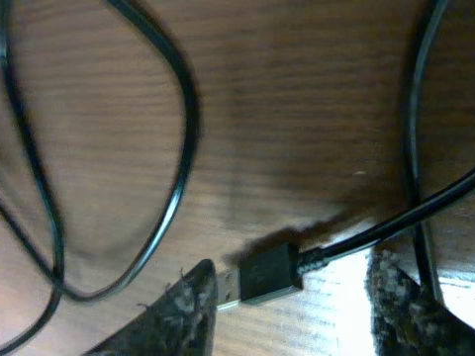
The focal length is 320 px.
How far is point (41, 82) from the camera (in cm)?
12.2
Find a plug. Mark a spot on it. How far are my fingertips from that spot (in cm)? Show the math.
Where the fingertips would meet: pixel (285, 294), depth ~ 9.5 cm
Plug: pixel (263, 280), depth ~ 10.1 cm
Forward = object depth - fingertip depth = 10.1 - 9.5 = 0.6 cm
Right of the fingertips ~ -0.7 cm
Down from the fingertips ~ -0.2 cm
Distance = sqrt(forward**2 + right**2 + down**2) = sqrt(0.6**2 + (-0.7)**2 + (-0.2)**2) = 0.9 cm
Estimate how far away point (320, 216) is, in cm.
10.0
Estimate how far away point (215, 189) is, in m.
0.111
